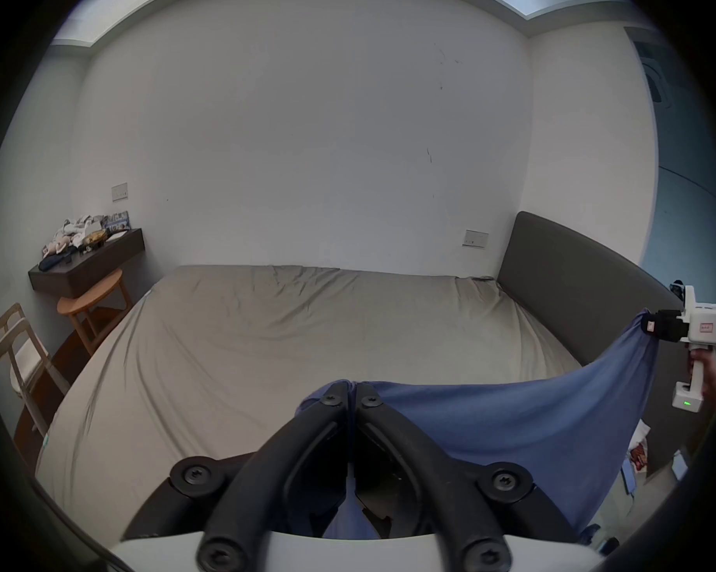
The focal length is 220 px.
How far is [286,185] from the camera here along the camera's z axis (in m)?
0.930

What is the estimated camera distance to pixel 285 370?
564 millimetres

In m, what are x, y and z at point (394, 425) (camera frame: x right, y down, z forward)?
(0.013, 0.050, 0.069)

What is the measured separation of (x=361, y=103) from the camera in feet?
2.570

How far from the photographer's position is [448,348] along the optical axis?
0.714m

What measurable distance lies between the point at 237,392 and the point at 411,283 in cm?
92.2

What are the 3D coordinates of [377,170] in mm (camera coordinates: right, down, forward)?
(90, -542, 950)

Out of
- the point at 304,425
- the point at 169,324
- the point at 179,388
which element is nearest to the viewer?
the point at 304,425

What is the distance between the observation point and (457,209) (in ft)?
3.535

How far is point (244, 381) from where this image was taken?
0.504 m

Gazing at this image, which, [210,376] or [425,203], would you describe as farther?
[425,203]

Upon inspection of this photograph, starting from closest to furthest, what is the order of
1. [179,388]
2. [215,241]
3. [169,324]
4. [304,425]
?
1. [304,425]
2. [179,388]
3. [169,324]
4. [215,241]

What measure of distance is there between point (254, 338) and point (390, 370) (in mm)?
437

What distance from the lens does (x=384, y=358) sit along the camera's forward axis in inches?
25.69

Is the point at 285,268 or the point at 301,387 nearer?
the point at 301,387

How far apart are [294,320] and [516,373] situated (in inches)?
32.01

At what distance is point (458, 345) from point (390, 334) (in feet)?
0.830

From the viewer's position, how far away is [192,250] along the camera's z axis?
3.281 ft

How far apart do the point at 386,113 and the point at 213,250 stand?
1108mm

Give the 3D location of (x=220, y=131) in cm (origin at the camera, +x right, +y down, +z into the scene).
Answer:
(-64.4, -73.0, 74.5)

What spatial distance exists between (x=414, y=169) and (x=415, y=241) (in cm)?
37.3

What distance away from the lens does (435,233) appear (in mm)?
1132

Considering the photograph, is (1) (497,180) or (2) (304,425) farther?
(1) (497,180)
